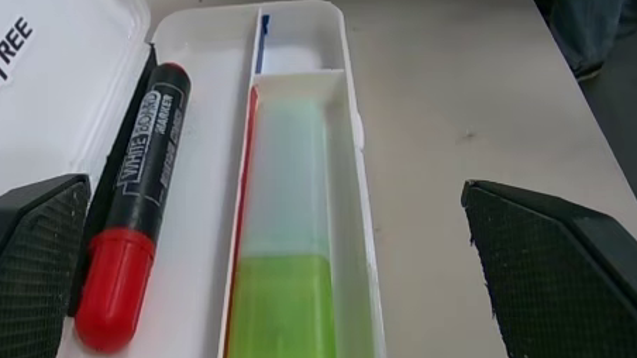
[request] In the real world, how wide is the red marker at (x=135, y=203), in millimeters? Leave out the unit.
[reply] 15
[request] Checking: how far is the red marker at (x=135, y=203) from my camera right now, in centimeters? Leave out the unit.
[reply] 16.4
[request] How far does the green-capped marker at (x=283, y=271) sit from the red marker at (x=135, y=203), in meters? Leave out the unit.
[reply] 0.048
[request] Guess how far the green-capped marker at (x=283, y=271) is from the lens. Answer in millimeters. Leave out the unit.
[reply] 149
